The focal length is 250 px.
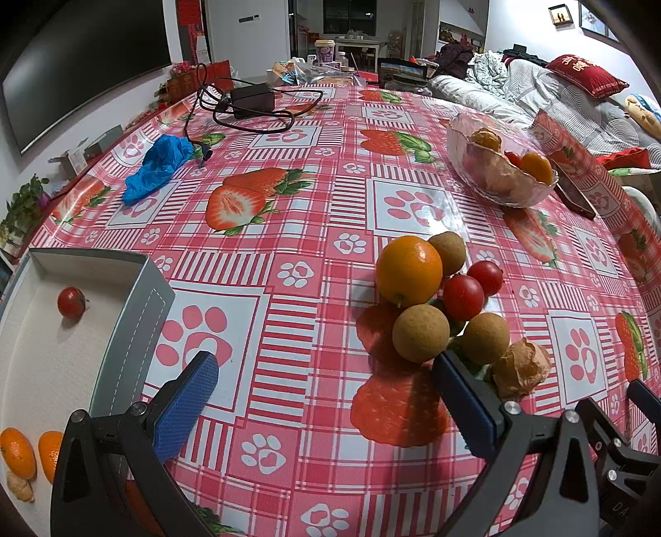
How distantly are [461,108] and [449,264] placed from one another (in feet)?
1.668

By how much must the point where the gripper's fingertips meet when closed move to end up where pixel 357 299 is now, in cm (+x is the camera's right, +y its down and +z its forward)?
(1.8, -2.6, 0.2)

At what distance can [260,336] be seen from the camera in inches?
4.75

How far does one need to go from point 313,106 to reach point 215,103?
233 mm

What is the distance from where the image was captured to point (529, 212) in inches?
7.37

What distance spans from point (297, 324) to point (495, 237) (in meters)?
0.162

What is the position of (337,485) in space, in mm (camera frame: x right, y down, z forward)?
(6, 84, 80)

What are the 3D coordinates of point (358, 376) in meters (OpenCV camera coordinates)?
(0.016, 0.043, 0.109)

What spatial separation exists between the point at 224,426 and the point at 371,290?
0.332 feet

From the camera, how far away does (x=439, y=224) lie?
0.553 ft

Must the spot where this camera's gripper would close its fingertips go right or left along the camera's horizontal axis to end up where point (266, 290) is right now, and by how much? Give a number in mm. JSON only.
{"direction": "left", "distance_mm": 31}

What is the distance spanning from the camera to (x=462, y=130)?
0.203 meters

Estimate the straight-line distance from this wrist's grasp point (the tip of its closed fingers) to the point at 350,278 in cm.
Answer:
4.1

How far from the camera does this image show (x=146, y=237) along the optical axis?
6.57 inches

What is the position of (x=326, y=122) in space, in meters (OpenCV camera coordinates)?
(0.004, -0.206, 0.283)

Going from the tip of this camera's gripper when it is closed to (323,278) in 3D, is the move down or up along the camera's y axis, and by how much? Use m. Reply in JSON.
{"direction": "up", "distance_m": 0.037}

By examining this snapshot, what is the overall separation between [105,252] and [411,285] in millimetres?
172

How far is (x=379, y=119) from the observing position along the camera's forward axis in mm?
300

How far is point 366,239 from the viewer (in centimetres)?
15.9

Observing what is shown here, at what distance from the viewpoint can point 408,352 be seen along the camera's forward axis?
101 millimetres

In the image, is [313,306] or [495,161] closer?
[313,306]

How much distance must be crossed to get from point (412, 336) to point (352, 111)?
0.358 metres

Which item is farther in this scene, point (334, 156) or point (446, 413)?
point (334, 156)

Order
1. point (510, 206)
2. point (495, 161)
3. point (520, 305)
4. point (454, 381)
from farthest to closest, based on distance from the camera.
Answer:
point (510, 206)
point (495, 161)
point (520, 305)
point (454, 381)

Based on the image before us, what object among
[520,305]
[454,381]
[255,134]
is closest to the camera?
[454,381]

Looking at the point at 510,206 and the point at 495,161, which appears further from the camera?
the point at 510,206

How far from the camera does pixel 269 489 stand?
0.078 metres
